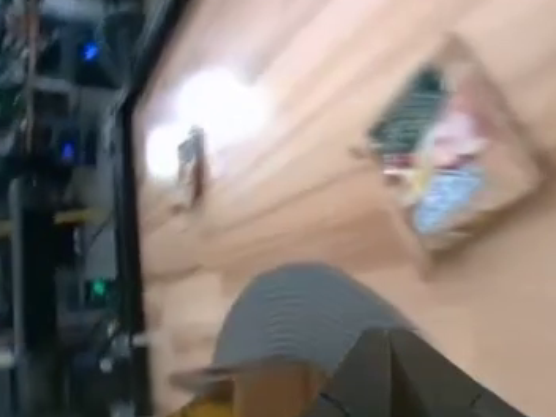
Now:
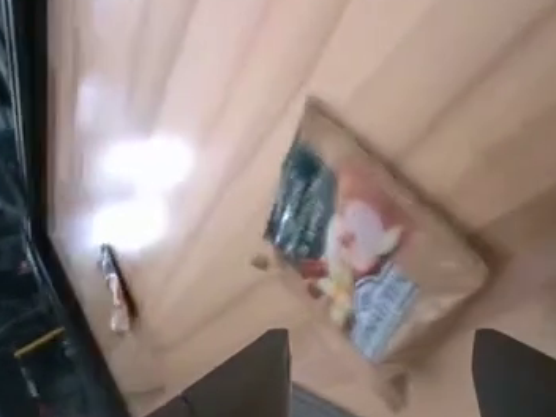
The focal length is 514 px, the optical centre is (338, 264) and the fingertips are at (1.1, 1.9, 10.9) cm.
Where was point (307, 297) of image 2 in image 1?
[385, 185]
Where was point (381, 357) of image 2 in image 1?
[432, 232]
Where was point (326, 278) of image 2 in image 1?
[409, 169]
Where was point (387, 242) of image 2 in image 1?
[474, 146]
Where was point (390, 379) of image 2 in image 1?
[432, 252]
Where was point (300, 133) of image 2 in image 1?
[434, 59]
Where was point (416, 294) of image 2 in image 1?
[481, 187]
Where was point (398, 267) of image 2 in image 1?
[476, 166]
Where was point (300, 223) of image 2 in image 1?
[405, 126]
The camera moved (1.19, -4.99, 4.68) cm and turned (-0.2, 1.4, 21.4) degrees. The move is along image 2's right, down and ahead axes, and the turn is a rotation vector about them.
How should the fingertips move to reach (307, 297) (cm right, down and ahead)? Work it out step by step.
Same point in image 1: (385, 185)
Lens distortion: small
Corrected for the turn = (385, 185) rotated by (0.2, -1.4, -21.4) degrees = (340, 174)
Parallax in y = 174 − 297 = -123 px
Pixels from centre = 174 − 264 = -90 px
Depth = (focal length × move down − pixels from centre × move ahead) ÷ parallax = (514 × (-4.99) − (-90) × 4.68) ÷ (-123) = (-2564.86 − (-421.2)) ÷ (-123) = -2143.66 ÷ (-123) = 17.4 cm
Right of the camera = (x − centre x) × depth ÷ focal length = (307 − 338) × 17.4 ÷ 514 = -1.0 cm
Down from the camera = (y − centre y) × depth ÷ focal length = (297 − 264) × 17.4 ÷ 514 = 1.1 cm
Offset = (right, down, depth) − fingertips = (-1.0, 1.1, 17.4) − (1.1, 1.9, 10.9) = (-2.1, -0.8, 6.5) cm
Is that point where the fingertips would close? no
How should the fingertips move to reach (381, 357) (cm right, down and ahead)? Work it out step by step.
Same point in image 1: (432, 232)
Lens distortion: small
Corrected for the turn = (432, 232) rotated by (0.2, -1.4, -21.4) degrees = (401, 201)
Parallax in y = 201 − 357 = -156 px
Pixels from centre = 201 − 264 = -63 px
Depth = (focal length × move down − pixels from centre × move ahead) ÷ parallax = (514 × (-4.99) − (-63) × 4.68) ÷ (-156) = (-2564.86 − (-294.84)) ÷ (-156) = -2270.02 ÷ (-156) = 14.6 cm
Right of the camera = (x − centre x) × depth ÷ focal length = (381 − 338) × 14.6 ÷ 514 = 1.2 cm
Down from the camera = (y − centre y) × depth ÷ focal length = (357 − 264) × 14.6 ÷ 514 = 2.6 cm
Offset = (right, down, depth) − fingertips = (1.2, 2.6, 14.6) − (1.1, 1.9, 10.9) = (0.1, 0.7, 3.7) cm
Is that point where the fingertips would close? no
